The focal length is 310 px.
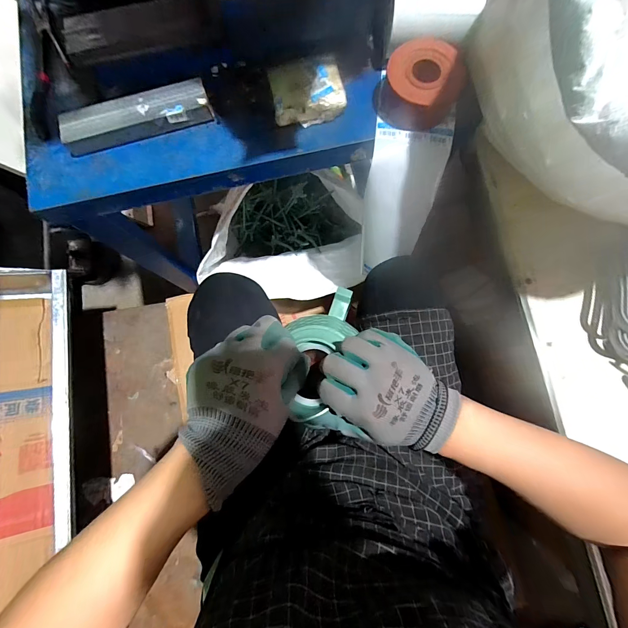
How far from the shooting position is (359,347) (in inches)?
11.11

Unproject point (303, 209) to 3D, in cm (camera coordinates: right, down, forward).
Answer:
(-3.2, -32.0, 93.2)

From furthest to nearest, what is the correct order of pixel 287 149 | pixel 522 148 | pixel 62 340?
pixel 62 340 → pixel 287 149 → pixel 522 148

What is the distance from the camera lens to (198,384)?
250mm

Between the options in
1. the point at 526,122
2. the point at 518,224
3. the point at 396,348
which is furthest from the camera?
the point at 518,224

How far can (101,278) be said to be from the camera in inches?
42.61

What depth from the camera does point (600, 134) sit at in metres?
0.242

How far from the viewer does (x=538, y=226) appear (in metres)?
0.470

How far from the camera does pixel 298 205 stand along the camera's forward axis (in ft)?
3.062

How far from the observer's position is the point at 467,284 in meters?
0.554

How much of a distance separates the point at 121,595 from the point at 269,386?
0.183 metres

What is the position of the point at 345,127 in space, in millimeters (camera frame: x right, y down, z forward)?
(44, -266, 435)

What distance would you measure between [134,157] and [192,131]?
0.293ft

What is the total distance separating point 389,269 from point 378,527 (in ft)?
1.575

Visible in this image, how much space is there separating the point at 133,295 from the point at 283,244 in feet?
2.075

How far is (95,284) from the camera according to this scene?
43.04 inches

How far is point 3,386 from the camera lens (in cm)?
72.2

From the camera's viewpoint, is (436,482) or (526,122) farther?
(436,482)

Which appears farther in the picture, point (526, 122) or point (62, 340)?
point (62, 340)

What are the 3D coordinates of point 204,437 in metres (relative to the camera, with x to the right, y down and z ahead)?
(-0.086, 0.097, 0.240)

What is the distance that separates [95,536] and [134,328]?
2.672ft

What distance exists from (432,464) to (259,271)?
578mm
